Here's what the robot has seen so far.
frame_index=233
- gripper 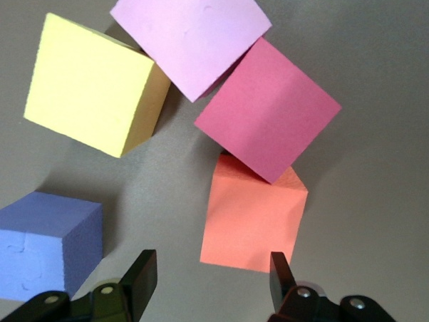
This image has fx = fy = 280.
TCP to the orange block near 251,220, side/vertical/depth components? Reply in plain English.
Getting the fingertips onto the orange block near 251,220 requires moving 1 inch to the right, 1 inch up and 1 inch forward.
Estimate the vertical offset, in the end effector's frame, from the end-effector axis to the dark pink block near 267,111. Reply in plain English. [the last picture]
In the eye-in-hand camera, the up/down gap between the gripper's aim and the dark pink block near 267,111 is 4 inches up.
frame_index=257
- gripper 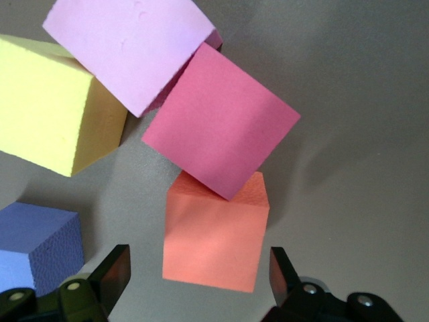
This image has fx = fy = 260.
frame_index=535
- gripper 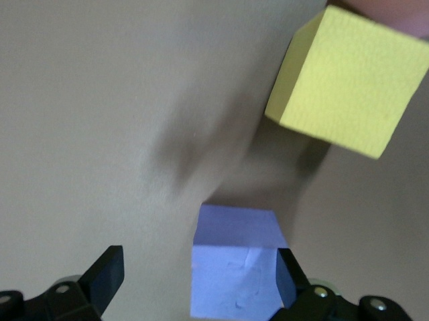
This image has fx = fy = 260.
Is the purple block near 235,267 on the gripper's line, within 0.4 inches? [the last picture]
No.
